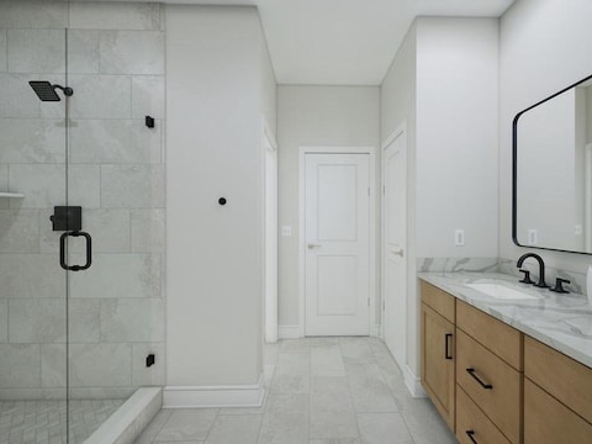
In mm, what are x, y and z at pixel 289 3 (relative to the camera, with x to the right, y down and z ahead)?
(-39, -1491, 2245)

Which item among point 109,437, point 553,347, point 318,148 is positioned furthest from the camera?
point 318,148

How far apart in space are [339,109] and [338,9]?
4.17 ft

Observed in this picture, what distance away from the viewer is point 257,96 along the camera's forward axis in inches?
90.8

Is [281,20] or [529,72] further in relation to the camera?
[281,20]

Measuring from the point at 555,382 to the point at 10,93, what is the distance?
2.48 m

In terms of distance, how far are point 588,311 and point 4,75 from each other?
2.73 m

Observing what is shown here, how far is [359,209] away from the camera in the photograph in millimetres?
3530

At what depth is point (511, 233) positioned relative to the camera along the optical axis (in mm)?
2089

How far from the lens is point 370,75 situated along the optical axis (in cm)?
326

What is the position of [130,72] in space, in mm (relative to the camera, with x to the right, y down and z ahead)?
(-1063, -969, 2204)

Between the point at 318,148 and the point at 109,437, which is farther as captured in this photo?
the point at 318,148

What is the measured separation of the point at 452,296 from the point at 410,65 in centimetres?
173

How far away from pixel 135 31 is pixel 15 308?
70.5 inches

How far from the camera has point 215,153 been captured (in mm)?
2292

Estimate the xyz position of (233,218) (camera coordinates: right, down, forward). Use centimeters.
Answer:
(-42, -2, 229)

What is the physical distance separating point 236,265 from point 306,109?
2023mm

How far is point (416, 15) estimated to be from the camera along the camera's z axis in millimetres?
2281

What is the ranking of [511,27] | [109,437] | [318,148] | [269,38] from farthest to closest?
[318,148], [269,38], [511,27], [109,437]

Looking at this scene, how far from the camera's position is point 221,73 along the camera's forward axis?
2.30 meters

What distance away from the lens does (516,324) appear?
3.70 feet

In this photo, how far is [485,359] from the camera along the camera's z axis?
1.39 m
